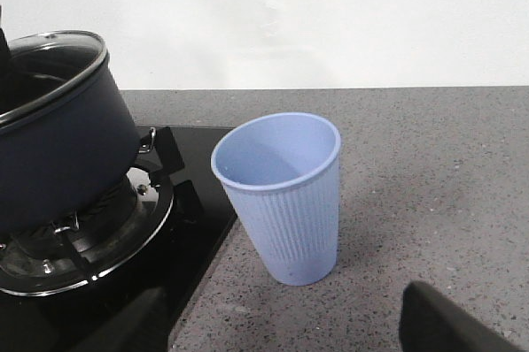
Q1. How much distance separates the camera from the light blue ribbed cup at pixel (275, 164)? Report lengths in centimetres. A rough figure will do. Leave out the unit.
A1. 32

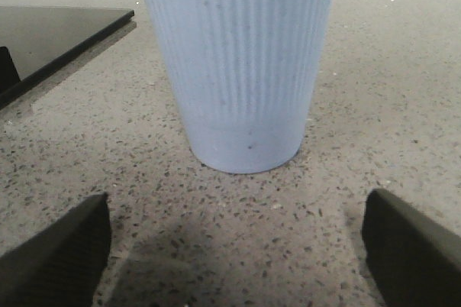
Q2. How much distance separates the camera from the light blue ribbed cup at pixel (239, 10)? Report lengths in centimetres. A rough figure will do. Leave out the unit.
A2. 11

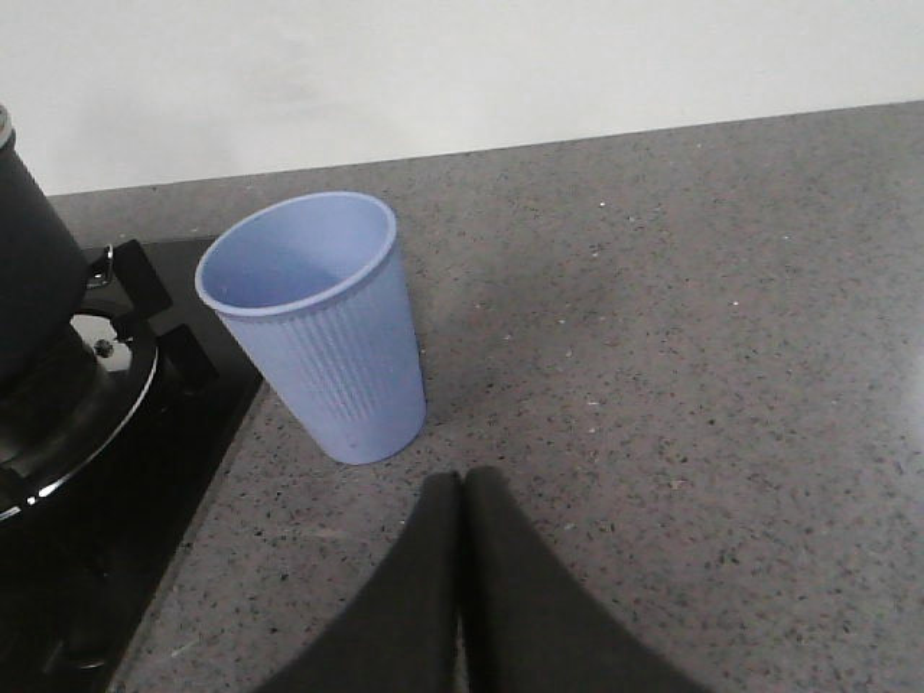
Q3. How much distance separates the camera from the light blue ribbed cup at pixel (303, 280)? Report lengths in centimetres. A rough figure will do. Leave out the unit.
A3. 33

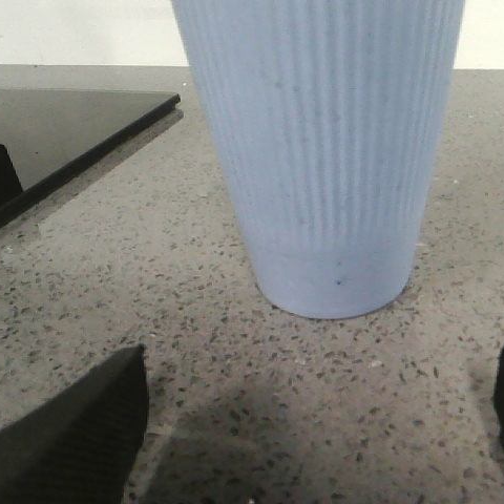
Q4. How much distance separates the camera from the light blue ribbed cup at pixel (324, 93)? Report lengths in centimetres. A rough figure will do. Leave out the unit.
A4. 11

